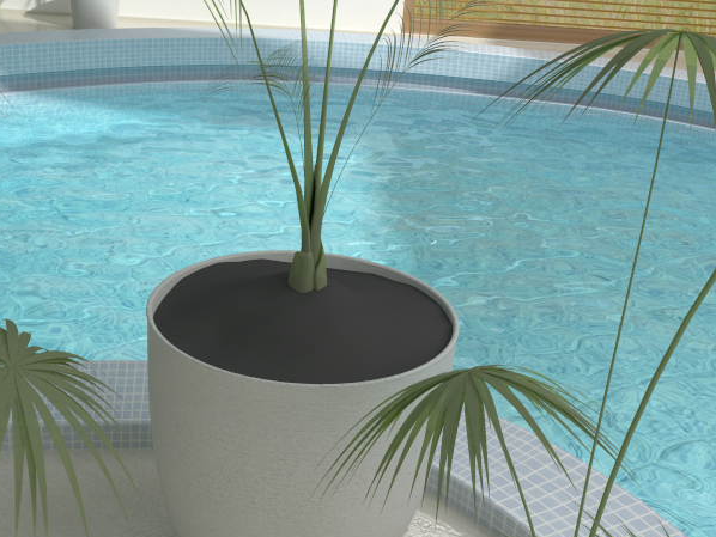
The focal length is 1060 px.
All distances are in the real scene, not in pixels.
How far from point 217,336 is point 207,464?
252 mm

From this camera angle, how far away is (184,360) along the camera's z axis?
2.04 meters

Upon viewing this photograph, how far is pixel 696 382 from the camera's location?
407cm

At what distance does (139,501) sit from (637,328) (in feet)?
8.27

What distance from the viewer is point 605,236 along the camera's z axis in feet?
18.0

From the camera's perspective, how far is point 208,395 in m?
2.03

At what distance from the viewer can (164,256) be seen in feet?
15.6

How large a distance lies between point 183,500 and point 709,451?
2.10 meters

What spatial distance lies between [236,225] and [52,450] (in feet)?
8.07

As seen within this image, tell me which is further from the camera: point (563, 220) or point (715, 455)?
point (563, 220)

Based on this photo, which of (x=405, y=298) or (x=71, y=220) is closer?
(x=405, y=298)

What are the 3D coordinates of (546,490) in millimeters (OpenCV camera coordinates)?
(480, 567, 2714)

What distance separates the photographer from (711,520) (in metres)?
3.24

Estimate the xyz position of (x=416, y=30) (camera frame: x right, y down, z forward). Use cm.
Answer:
(49, -203, 899)

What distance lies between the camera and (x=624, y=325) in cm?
449

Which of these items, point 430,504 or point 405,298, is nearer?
point 405,298

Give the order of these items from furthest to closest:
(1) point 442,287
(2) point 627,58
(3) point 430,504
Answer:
(1) point 442,287 → (3) point 430,504 → (2) point 627,58

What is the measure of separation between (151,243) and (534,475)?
262 centimetres

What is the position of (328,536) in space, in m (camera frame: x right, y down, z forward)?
(-0.06, 0.54, 2.14)

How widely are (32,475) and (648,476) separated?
2.39 meters

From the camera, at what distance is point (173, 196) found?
550cm

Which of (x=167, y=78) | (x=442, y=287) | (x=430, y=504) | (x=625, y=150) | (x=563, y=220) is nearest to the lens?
(x=430, y=504)

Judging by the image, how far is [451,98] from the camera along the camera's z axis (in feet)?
26.3
